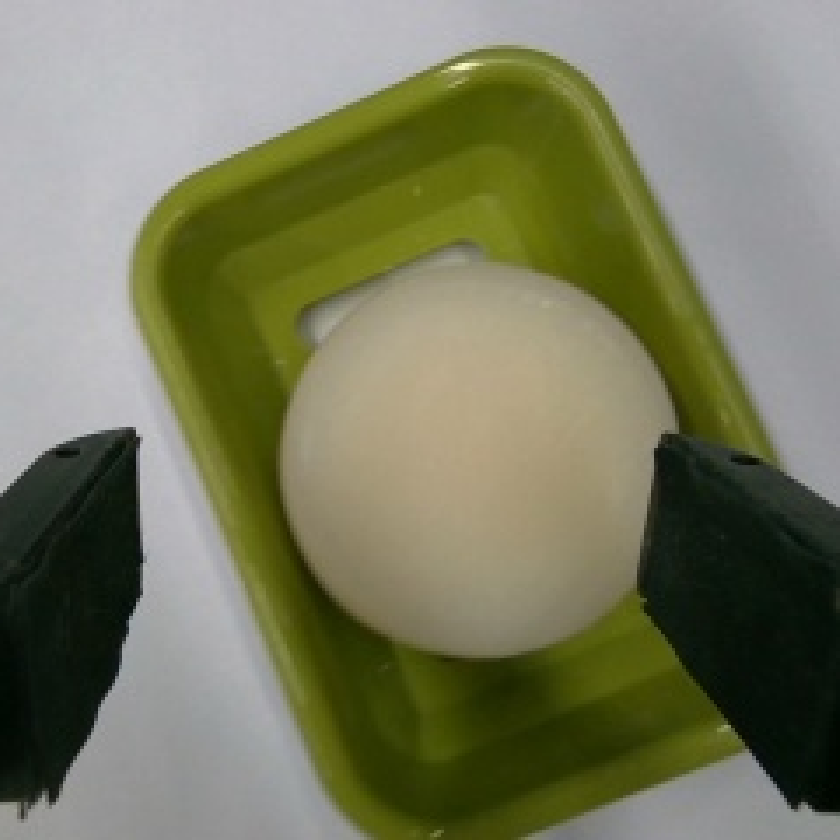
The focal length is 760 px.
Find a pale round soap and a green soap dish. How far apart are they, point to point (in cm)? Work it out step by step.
Pale round soap: pixel (470, 460), depth ≈ 12.4 cm
Green soap dish: pixel (208, 264), depth ≈ 15.1 cm
Offset in the image plane ≈ 6.0 cm
Depth offset = 15.1 - 12.4 = 2.7 cm
Straight-line distance = √(offset in the image plane² + depth offset²) = √(6.0² + 2.7²) = 6.6 cm
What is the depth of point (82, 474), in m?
0.082
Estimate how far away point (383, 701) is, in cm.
14.8
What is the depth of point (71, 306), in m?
0.178
